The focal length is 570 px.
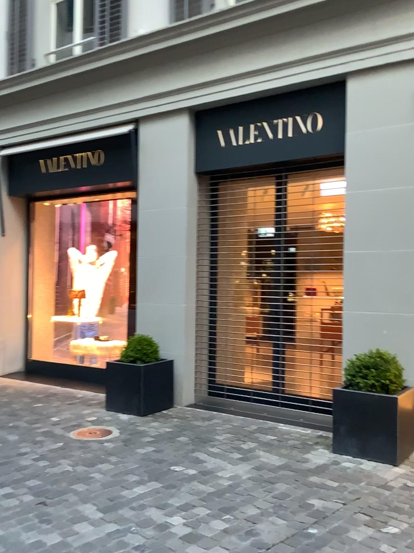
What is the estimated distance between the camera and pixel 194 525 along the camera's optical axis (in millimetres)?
3052

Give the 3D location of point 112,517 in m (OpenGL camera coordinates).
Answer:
(-0.53, -1.34, -3.15)

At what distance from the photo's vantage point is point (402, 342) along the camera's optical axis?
4692 millimetres

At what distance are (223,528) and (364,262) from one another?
2.66 meters

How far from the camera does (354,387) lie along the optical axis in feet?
14.2

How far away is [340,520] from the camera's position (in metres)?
3.13

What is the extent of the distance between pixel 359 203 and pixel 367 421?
1.83m

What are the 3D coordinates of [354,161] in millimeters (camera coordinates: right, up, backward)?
(1278, 999, -4911)

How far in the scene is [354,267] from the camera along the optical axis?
490 cm

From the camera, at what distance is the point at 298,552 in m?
2.76

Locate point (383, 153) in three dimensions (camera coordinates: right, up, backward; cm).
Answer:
(149, 104, -478)

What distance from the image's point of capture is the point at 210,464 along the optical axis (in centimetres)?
408

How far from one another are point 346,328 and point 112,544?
2.87 meters

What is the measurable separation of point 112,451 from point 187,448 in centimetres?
58

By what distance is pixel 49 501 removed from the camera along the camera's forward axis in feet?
11.1

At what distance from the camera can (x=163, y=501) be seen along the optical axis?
3381 mm

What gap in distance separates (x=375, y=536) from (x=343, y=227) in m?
2.73
